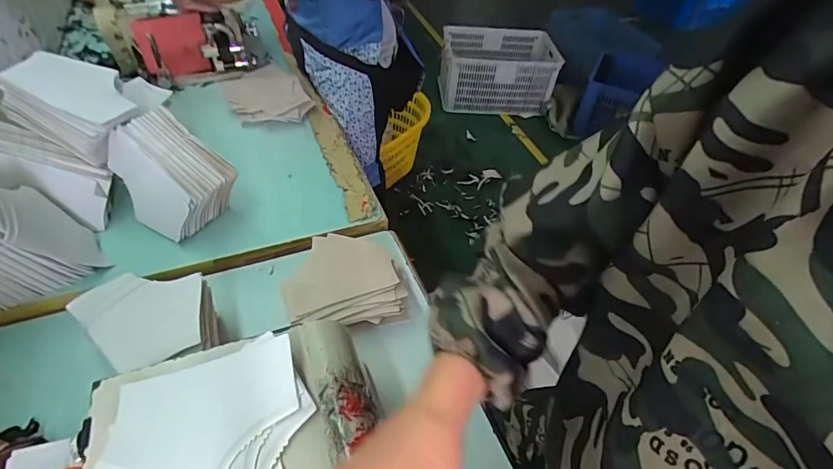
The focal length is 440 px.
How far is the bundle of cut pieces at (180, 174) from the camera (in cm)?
66.2
